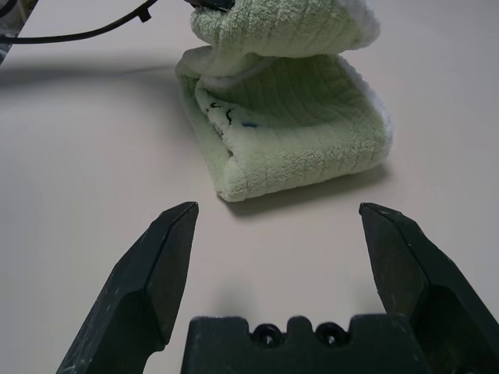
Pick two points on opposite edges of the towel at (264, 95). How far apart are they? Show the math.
Physical size ≈ 14.2 cm
Opposite edges: (186, 108), (364, 80)
Size in pixels = √((364 − 186)² + (108 − 80)²) = 180 px
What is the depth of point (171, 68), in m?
0.330
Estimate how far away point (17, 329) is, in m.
0.143
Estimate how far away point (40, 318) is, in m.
0.147
